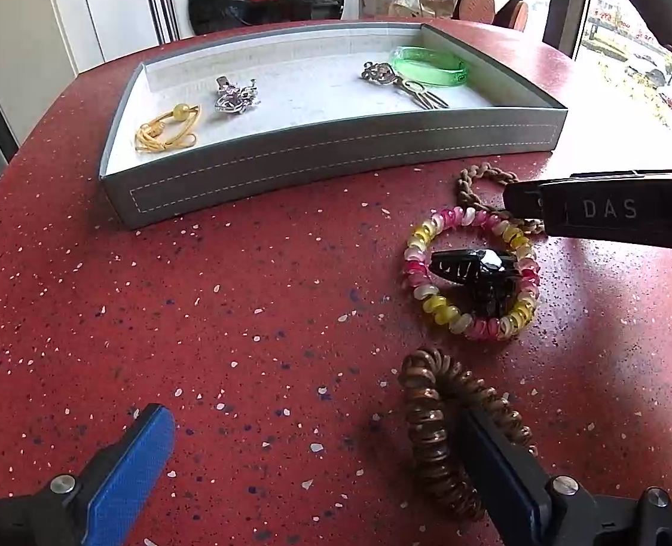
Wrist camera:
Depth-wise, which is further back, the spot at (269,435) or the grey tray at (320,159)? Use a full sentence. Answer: Given the spot at (269,435) and the grey tray at (320,159), the farther one from the lens is the grey tray at (320,159).
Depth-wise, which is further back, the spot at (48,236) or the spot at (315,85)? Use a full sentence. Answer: Given the spot at (48,236) and the spot at (315,85), the farther one from the lens is the spot at (315,85).
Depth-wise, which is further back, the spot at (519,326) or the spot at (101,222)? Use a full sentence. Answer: Given the spot at (519,326) and the spot at (101,222), the farther one from the lens is the spot at (101,222).
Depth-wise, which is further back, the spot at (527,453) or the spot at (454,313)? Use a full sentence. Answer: Given the spot at (527,453) and the spot at (454,313), the farther one from the lens is the spot at (454,313).
